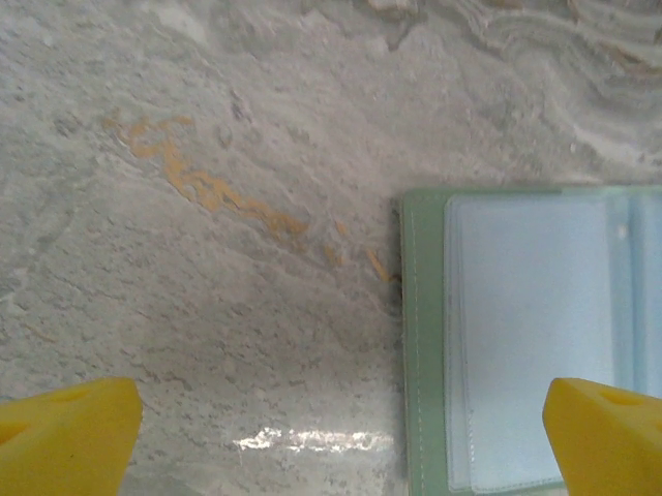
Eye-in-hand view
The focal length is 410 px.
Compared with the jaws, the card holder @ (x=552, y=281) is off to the right.
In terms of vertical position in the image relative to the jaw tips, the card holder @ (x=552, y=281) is further up.
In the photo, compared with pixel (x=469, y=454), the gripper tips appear higher.
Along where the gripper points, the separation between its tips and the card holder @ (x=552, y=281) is 56mm.
